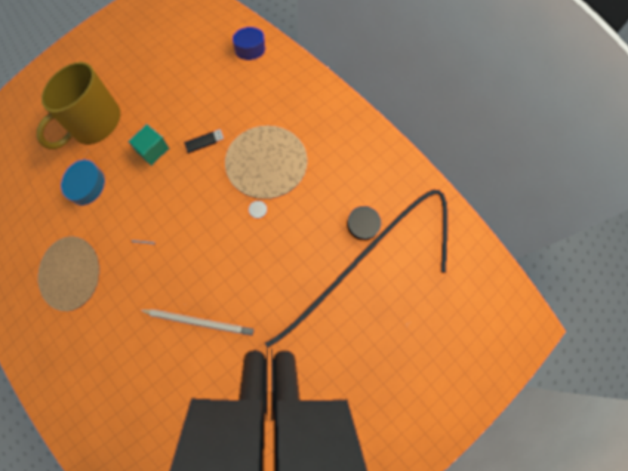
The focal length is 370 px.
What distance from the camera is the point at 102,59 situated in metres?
0.47

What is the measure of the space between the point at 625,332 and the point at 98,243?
173.6 centimetres

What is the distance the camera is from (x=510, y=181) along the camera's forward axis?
0.75 m

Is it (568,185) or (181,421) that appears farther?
(568,185)

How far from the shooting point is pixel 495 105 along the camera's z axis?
65.1 cm

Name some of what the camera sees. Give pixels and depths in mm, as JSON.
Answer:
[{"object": "coin", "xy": [258, 209], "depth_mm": 412}, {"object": "pencil", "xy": [199, 322], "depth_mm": 370}, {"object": "block", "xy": [148, 144], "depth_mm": 395}, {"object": "cap", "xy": [363, 222], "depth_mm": 405}, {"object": "coaster", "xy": [265, 162], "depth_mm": 427}, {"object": "plug", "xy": [203, 141], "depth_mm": 426}]

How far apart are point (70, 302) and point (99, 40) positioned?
0.42m

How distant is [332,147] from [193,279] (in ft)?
0.73

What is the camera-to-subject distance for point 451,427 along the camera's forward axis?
0.36 m

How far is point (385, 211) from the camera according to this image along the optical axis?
0.42m

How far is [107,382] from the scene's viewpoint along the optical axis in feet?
1.15

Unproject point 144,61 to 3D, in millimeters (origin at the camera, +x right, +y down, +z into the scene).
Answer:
(-239, -260, 468)

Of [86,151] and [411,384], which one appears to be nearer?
[411,384]

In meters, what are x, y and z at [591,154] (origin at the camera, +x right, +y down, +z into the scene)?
(0.487, -0.146, 0.523)

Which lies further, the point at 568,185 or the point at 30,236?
the point at 568,185

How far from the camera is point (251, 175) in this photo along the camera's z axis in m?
0.42

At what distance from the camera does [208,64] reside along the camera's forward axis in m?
0.47

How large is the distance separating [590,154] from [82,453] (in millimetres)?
874
